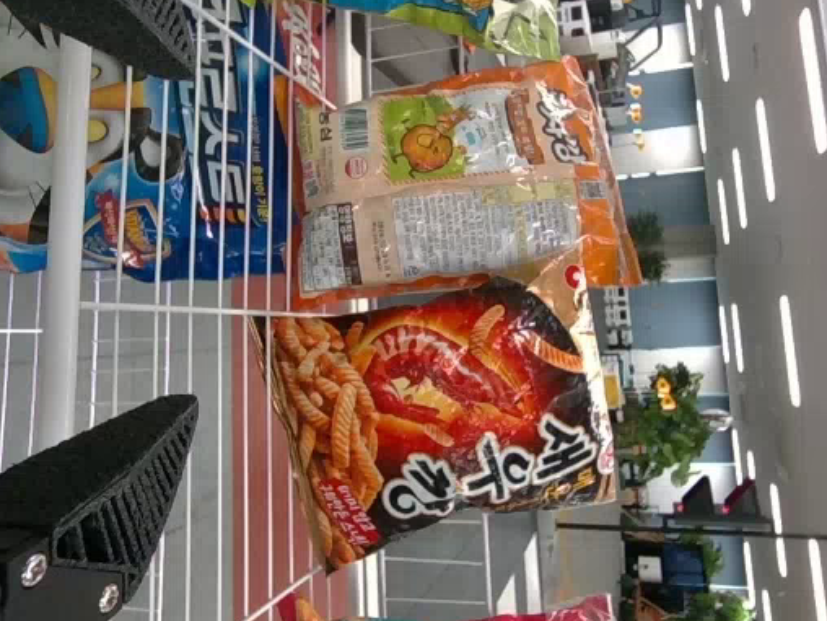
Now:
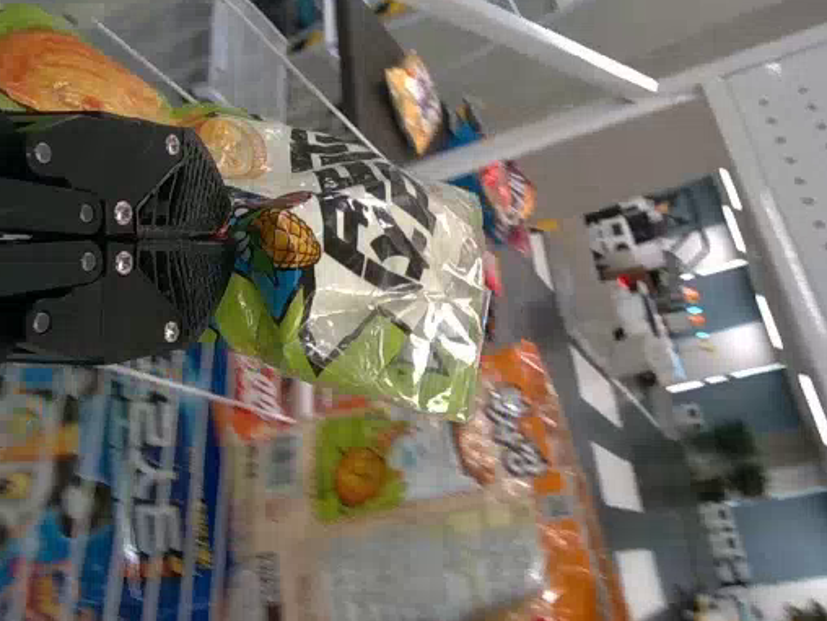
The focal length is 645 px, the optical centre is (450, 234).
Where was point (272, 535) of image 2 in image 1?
[348, 188]
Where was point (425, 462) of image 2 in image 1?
[485, 143]
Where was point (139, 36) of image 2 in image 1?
out of view
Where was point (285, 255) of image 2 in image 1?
moved
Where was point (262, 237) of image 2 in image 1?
moved
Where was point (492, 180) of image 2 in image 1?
out of view
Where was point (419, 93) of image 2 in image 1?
out of view
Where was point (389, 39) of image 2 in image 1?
out of view
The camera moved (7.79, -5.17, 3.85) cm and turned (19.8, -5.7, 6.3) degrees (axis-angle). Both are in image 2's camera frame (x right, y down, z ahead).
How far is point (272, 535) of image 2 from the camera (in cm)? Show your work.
Same point in image 1: (348, 188)
Lens distortion: small
With the camera's turn undone = (348, 188) rotated by (-19.8, 5.7, -6.3) degrees = (419, 423)
Parallax in x = 419 - 272 = 147 px
Pixels from centre = 419 - 450 = -31 px
Depth = (focal length * move right - pixels from centre * move ahead) / parallax = (645 * 7.79 - (-31) * 3.85) / 147 = (5024.55 - (-119.35)) / 147 = 5143.9 / 147 = 35.0 cm
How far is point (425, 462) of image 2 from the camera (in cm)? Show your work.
Same point in image 1: (485, 143)
Lens distortion: small
With the camera's turn undone = (485, 143) rotated by (-19.8, 5.7, -6.3) degrees = (553, 361)
Parallax in x = 553 - 425 = 128 px
Pixels from centre = 553 - 450 = 103 px
Depth = (focal length * move right - pixels from centre * move ahead) / parallax = (645 * 7.79 - 103 * 3.85) / 128 = (5024.55 - 396.55) / 128 = 4628 / 128 = 36.2 cm
